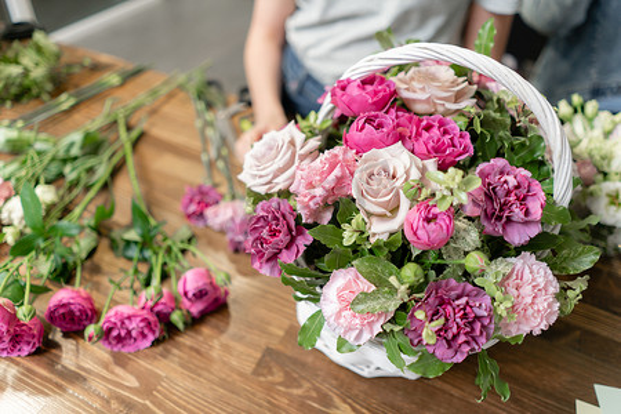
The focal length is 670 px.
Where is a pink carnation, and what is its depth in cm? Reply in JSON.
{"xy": [451, 320], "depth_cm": 53.3}
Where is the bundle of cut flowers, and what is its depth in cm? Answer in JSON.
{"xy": [416, 218], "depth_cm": 52.0}
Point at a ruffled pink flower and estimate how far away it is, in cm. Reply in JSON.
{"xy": [507, 202], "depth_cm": 53.5}
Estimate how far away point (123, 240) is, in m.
0.803
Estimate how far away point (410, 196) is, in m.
0.536
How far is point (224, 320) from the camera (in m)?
0.735
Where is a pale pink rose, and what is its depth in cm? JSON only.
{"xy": [387, 186], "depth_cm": 53.6}
